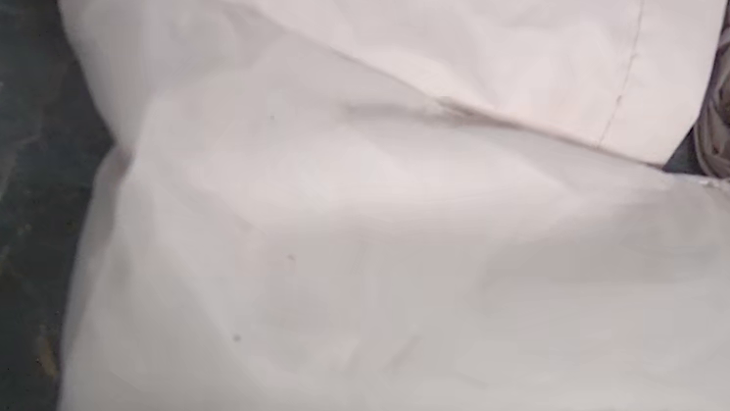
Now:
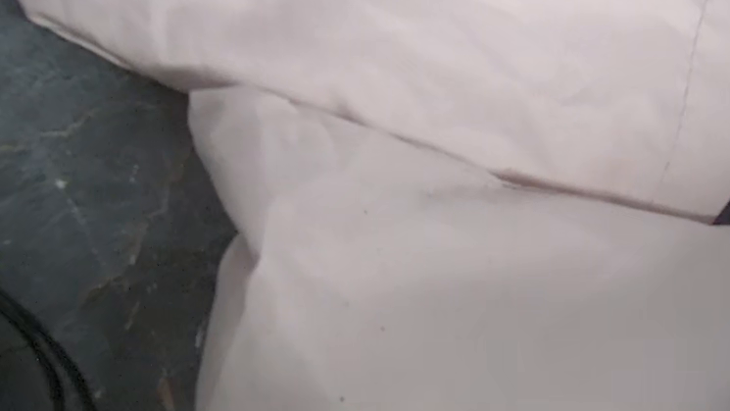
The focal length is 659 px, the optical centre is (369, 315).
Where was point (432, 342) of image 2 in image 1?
[352, 288]
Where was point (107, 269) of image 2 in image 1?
out of view
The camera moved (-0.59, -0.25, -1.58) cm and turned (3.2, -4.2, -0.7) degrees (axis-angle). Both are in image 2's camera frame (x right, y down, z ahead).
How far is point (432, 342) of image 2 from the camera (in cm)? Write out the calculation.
In image 1: (352, 288)
Lens distortion: small
Without the rotation = (352, 288) rotated by (-3.2, 4.2, 0.7) degrees = (400, 325)
Shift in x = 400 - 432 = -32 px
Pixels from centre = 400 - 369 = 31 px
Depth = (focal length * move right - pixels from centre * move ahead) / shift = (659 * (-0.59) - 31 * (-1.58)) / (-32) = (-388.81 - (-48.98)) / (-32) = -339.83 / (-32) = 10.6 cm
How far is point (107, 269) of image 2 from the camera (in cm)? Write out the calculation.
In image 1: out of view, so can't triangulate
Estimated depth: about 12.2 cm
